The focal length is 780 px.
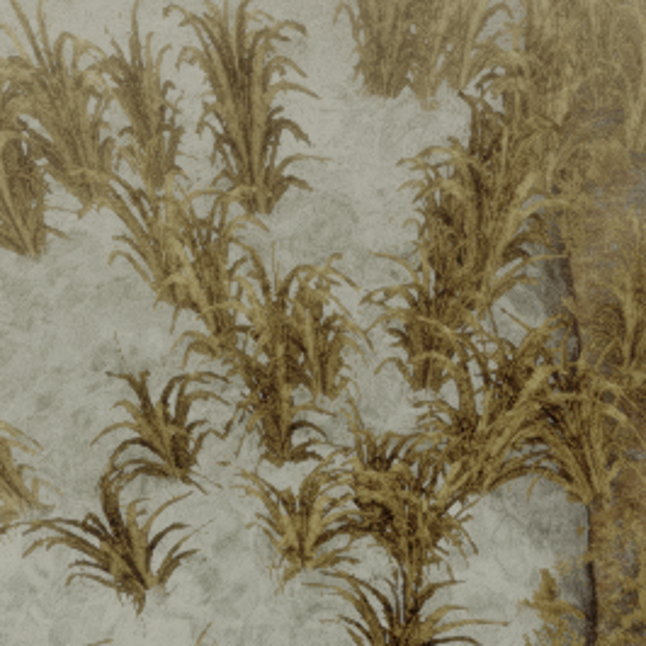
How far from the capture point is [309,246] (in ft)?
22.8

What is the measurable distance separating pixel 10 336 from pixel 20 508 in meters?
1.60

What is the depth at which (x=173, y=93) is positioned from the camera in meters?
8.26

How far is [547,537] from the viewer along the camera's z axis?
5114 millimetres

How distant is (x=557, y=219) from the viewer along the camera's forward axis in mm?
6480

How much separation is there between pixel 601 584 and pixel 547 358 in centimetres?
176

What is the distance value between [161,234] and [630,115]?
13.7 feet

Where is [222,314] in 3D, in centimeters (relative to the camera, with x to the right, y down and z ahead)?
(-67, -2, 563)

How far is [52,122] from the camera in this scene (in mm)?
6295

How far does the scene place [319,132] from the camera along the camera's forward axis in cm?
789

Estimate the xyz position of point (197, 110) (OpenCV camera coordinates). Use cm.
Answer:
(-114, -198, 810)

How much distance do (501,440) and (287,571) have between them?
154 cm

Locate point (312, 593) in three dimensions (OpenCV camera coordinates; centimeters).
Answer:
(-6, 181, 500)

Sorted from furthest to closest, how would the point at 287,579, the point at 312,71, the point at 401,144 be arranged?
the point at 312,71 > the point at 401,144 > the point at 287,579

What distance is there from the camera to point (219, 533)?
530 centimetres

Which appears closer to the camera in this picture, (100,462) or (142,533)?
(142,533)

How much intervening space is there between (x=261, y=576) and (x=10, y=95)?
13.2ft

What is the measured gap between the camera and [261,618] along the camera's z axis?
4915 mm

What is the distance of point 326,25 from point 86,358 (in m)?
4.79

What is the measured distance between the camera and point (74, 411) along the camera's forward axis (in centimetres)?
595

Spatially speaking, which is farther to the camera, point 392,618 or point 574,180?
point 574,180

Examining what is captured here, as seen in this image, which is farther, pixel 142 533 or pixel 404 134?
pixel 404 134

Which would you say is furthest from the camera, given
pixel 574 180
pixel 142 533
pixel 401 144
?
pixel 401 144
